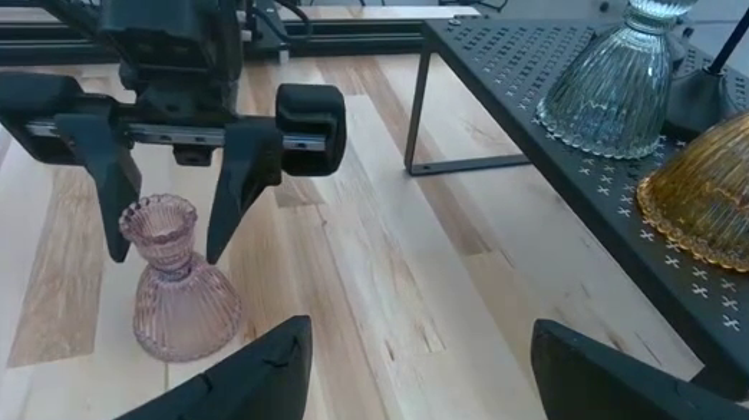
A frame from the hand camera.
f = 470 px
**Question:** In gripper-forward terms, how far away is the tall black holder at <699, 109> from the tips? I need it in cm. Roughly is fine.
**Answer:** 19 cm

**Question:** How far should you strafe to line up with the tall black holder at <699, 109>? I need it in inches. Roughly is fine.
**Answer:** Right by 7 in

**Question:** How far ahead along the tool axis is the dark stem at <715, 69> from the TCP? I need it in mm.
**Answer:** 204 mm

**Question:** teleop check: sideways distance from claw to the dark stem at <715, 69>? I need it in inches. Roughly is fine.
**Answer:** Right by 7 in

